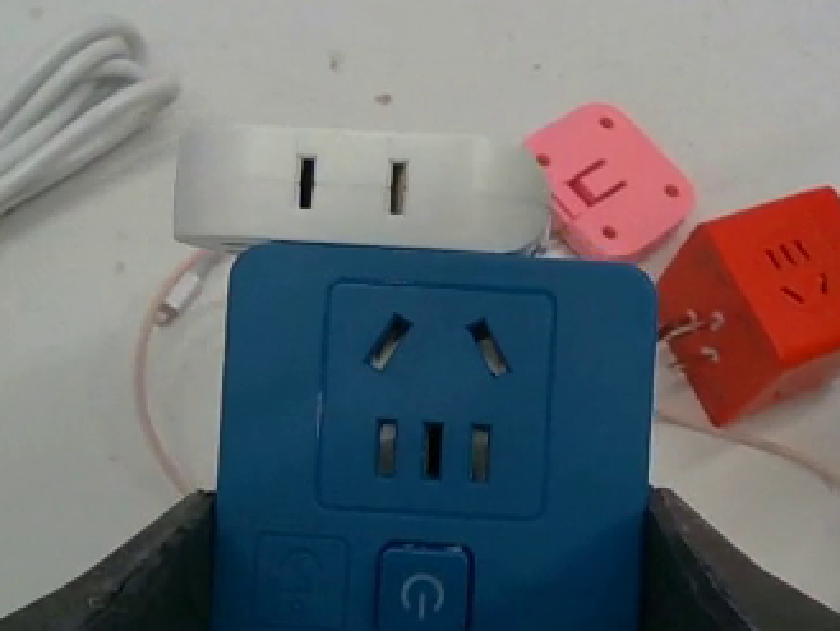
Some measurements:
**What is the camera-frame offset (left/right, up/down, forward/back) of the blue socket cube at (437, 410) relative to the white plug adapter at (251, 185)?**
2.6 centimetres to the right, then 3.1 centimetres down, then 0.5 centimetres back

**Would you say the white plug adapter is wider than 3.1 centimetres? Return a boolean.**
false

